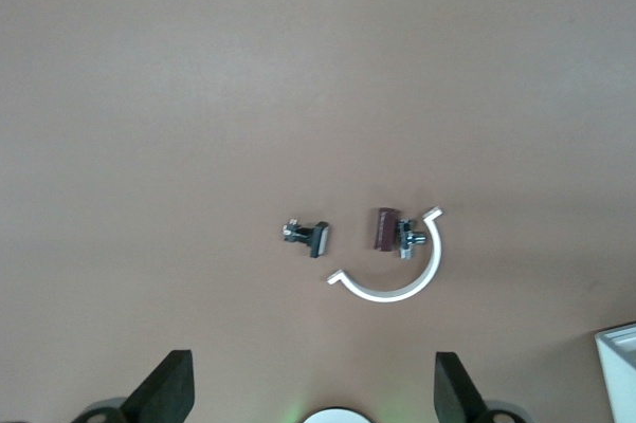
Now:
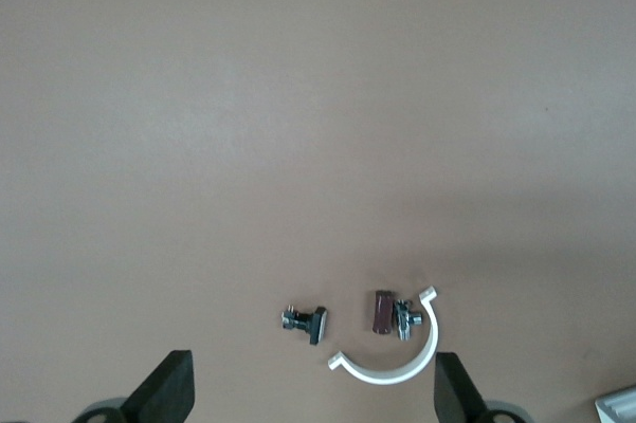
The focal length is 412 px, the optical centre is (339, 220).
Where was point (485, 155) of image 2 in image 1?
[502, 69]
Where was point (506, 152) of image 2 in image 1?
[525, 67]
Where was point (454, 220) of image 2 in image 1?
[465, 138]
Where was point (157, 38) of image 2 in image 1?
out of view
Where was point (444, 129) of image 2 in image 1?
[461, 39]
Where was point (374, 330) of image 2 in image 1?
[375, 247]
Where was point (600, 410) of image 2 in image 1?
[599, 342]
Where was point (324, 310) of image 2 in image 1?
[326, 225]
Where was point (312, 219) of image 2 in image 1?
[319, 130]
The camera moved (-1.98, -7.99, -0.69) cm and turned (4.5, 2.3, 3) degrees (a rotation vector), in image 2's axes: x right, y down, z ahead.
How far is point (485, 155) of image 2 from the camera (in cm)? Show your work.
In image 1: (502, 69)
Lens distortion: small
With the camera's turn undone = (502, 69) rotated by (-4.5, -2.3, -3) degrees = (472, 99)
Disparity in y = 99 − 155 = -56 px
Pixels from centre = 99 − 220 = -121 px
Depth = (focal length × move down − pixels from centre × move ahead) ÷ disparity = (412 × (-7.99) − (-121) × (-0.69)) ÷ (-56) = (-3291.88 − 83.49) ÷ (-56) = -3375.37 ÷ (-56) = 60.3 cm
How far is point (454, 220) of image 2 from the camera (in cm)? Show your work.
In image 1: (465, 138)
Lens distortion: small
With the camera's turn undone = (465, 138) rotated by (-4.5, -2.3, -3) degrees = (442, 166)
Disparity in y = 166 − 220 = -54 px
Pixels from centre = 166 − 220 = -54 px
Depth = (focal length × move down − pixels from centre × move ahead) ÷ disparity = (412 × (-7.99) − (-54) × (-0.69)) ÷ (-54) = (-3291.88 − 37.26) ÷ (-54) = -3329.14 ÷ (-54) = 61.7 cm
